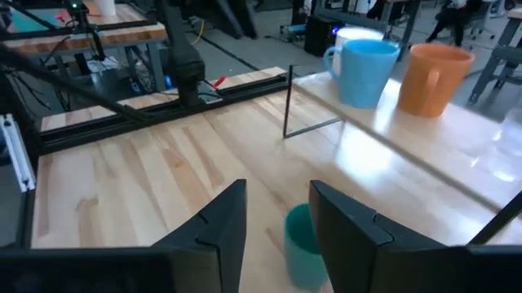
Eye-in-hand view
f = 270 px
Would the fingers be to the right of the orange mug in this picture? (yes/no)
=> no
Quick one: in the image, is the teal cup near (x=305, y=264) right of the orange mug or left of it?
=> left
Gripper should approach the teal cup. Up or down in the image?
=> down
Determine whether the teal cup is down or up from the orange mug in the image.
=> down
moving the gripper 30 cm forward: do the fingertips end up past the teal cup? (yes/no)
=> yes
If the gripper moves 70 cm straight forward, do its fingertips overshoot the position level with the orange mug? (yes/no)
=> yes
